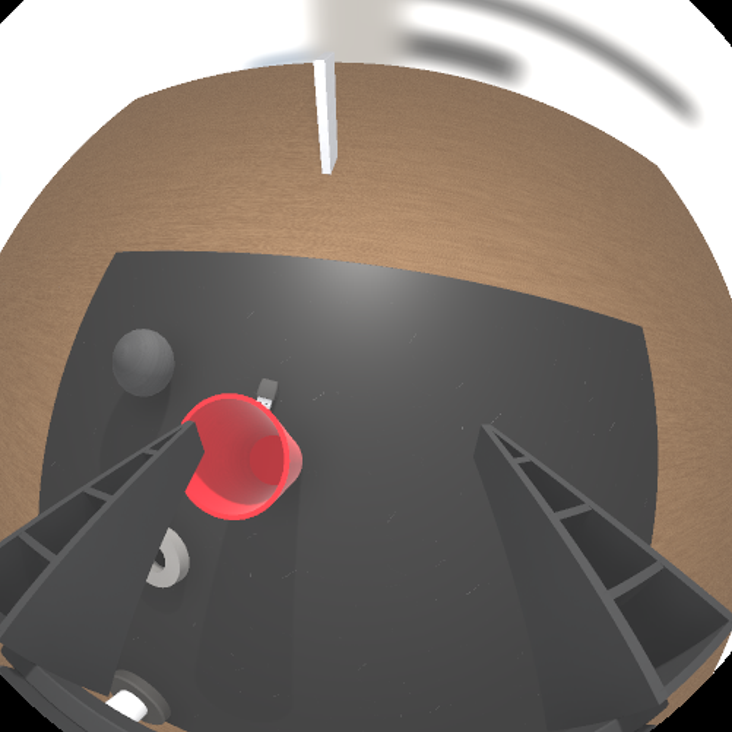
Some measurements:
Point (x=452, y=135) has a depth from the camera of 70.8 inches.
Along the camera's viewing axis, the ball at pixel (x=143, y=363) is 8.4 inches out.
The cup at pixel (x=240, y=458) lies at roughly 9.0 inches from the camera.
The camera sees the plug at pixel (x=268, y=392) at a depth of 10.3 inches.
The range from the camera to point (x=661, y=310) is 54.1 inches.
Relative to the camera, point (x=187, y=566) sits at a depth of 8.1 inches.
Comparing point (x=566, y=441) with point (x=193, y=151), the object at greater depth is point (x=193, y=151).
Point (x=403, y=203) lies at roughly 58.0 inches from the camera.
